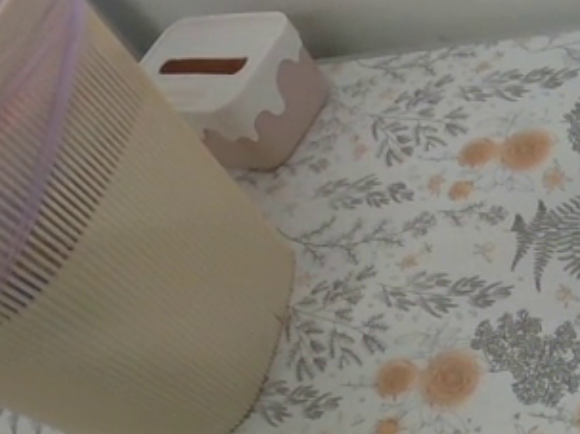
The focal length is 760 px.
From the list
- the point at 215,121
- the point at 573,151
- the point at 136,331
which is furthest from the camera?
the point at 215,121

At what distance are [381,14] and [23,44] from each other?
0.450m

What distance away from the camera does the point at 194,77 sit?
74.6 cm

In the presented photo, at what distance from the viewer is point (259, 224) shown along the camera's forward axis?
0.591 metres

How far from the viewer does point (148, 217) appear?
1.554ft

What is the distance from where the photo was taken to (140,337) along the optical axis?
0.476 m

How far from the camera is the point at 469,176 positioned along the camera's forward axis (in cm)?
58.3

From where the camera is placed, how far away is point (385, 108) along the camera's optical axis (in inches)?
27.37

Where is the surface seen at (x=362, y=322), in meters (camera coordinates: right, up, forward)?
(0.055, -0.079, 0.556)

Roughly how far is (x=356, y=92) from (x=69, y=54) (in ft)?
1.147

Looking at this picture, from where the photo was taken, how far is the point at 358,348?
0.542 metres

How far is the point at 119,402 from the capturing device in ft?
1.655

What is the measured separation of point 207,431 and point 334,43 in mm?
474

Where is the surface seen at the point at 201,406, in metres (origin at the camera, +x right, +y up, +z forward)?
(-0.061, -0.133, 0.530)

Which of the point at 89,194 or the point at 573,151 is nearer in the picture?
the point at 89,194

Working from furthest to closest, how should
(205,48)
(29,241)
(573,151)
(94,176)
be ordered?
(205,48) > (573,151) > (94,176) > (29,241)

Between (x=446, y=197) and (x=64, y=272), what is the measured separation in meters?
0.294

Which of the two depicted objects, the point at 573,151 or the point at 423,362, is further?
the point at 573,151

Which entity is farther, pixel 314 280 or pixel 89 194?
pixel 314 280

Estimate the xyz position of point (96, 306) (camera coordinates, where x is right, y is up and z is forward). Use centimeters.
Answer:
(-11.1, -5.3, 44.9)

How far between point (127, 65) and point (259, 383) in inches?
9.44

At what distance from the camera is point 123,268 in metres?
0.456

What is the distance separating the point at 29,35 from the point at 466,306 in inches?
12.30
